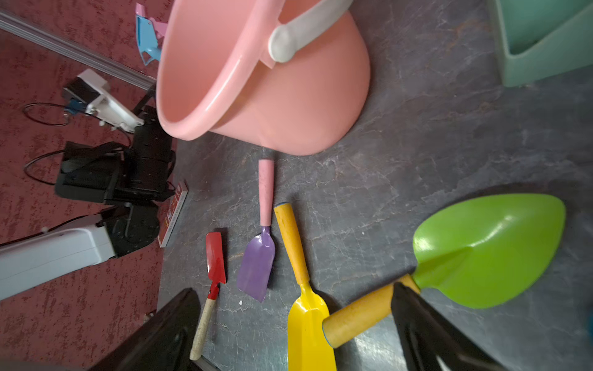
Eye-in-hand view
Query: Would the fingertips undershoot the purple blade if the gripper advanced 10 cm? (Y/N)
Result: Y.
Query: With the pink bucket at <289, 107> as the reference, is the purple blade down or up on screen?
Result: down
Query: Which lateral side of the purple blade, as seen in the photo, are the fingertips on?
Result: right
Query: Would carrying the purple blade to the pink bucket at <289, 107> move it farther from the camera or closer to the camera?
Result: closer
